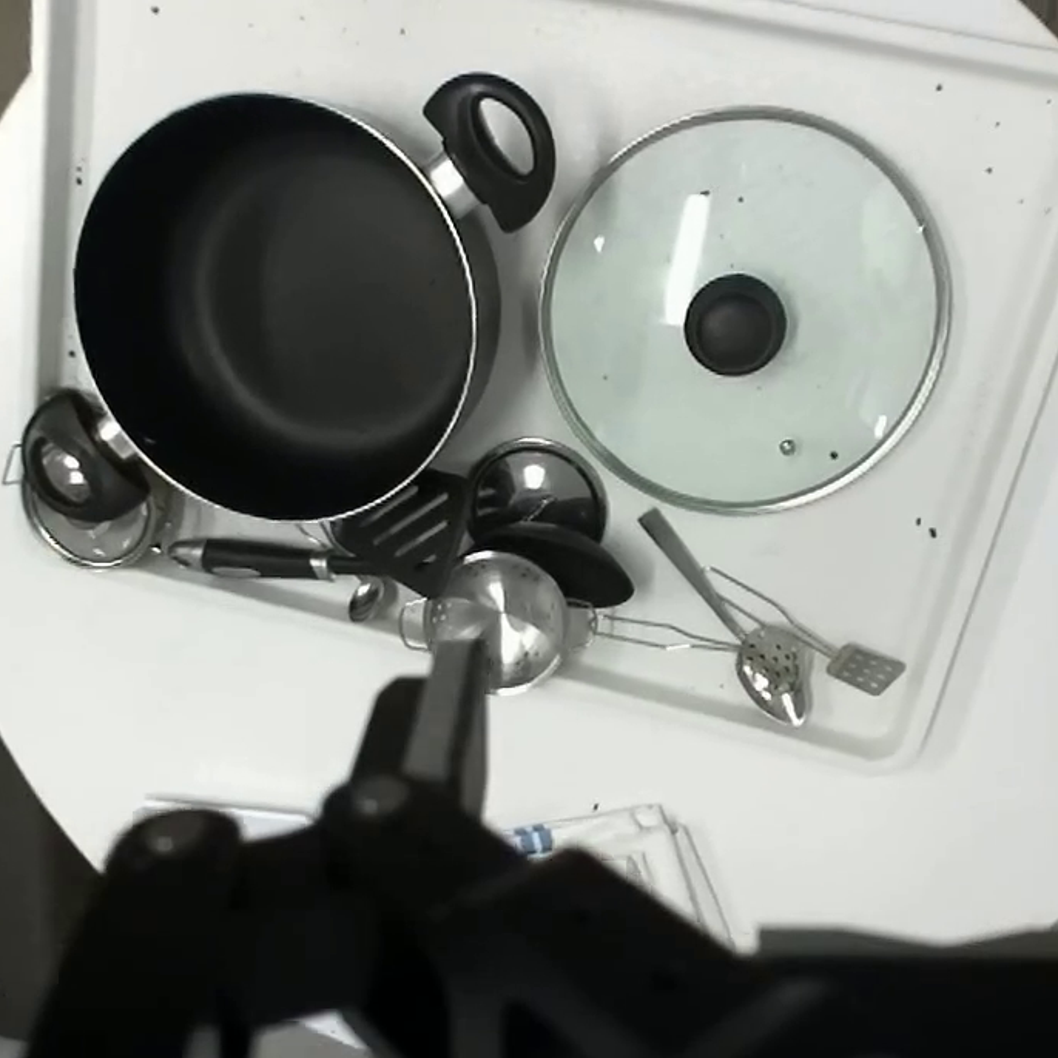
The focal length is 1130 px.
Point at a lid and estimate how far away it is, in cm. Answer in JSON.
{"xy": [747, 310], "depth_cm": 64.0}
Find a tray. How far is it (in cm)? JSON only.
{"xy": [992, 290], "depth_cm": 66.6}
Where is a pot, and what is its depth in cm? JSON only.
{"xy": [284, 307], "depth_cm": 75.7}
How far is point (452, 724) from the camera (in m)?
0.13
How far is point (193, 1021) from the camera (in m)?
0.09
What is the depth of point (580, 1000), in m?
0.08
